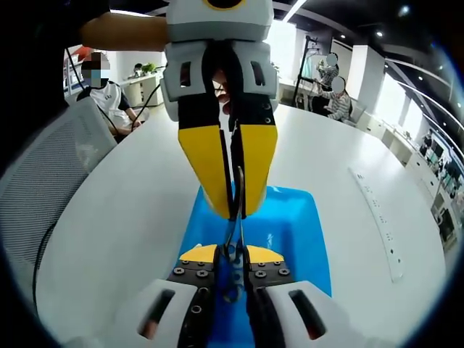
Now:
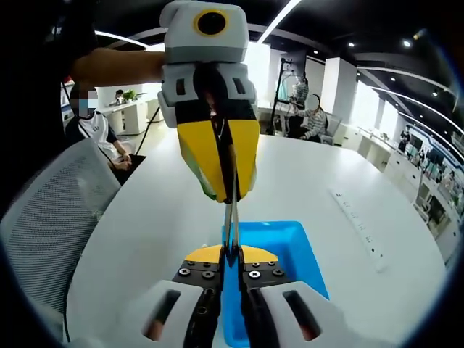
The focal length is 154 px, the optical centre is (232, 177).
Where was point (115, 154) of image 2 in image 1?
[126, 120]
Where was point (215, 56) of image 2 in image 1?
moved
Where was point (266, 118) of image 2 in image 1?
[288, 96]
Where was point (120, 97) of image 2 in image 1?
[139, 70]
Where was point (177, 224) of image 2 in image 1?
[162, 183]
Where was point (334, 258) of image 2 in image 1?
[349, 252]
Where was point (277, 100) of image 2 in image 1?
[300, 77]
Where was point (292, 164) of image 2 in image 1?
[310, 135]
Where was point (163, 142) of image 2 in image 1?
hidden
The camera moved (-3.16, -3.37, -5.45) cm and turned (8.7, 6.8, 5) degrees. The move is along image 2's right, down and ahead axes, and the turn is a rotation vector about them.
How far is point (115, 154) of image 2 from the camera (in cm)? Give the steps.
Same point in image 1: (126, 120)
Lens distortion: too large to triangulate
Depth ≈ 77.0 cm
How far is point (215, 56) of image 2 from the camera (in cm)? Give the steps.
Same point in image 1: it moved, so can't triangulate
Depth ≈ 11.0 cm
